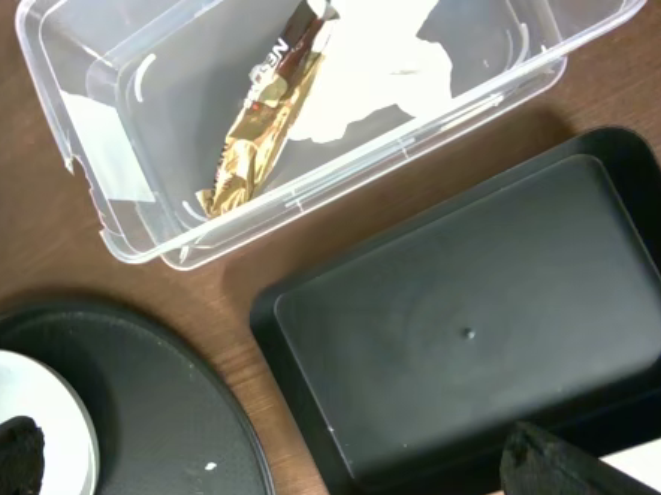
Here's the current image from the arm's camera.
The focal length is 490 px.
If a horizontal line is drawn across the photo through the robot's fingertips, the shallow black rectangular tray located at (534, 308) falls above it.
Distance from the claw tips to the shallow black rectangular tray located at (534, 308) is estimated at 0.30 meters.
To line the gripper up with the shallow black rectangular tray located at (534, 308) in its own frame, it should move 0.18 meters to the right and 0.09 meters down.
